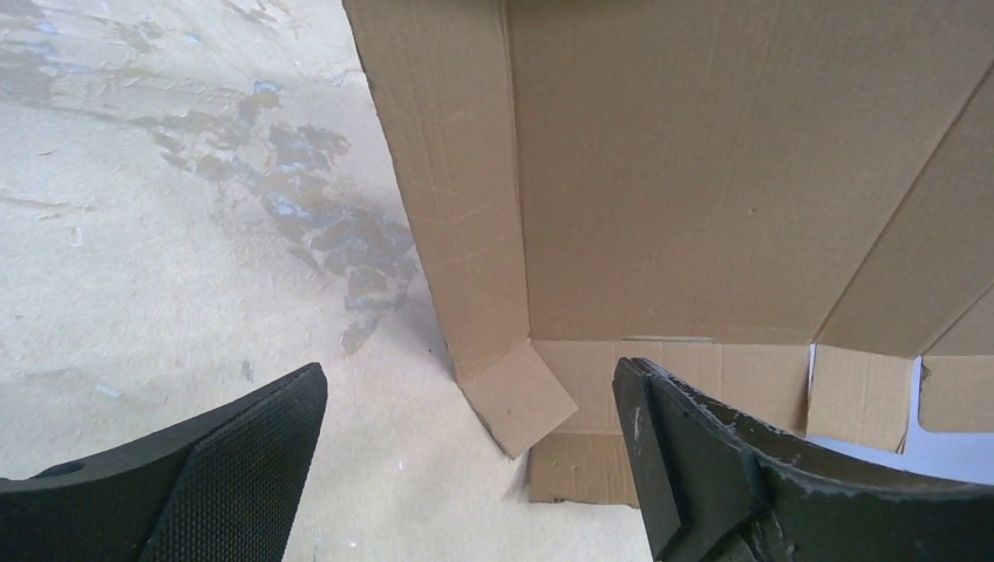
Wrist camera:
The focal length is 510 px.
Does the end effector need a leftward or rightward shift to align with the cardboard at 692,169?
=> That's right.
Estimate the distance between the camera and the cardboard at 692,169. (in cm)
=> About 24.1 cm from the camera.
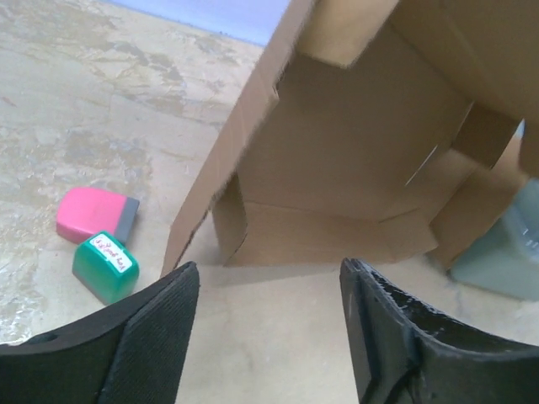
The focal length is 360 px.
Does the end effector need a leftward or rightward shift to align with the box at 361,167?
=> That's right.
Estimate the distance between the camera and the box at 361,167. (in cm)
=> About 36.9 cm from the camera.
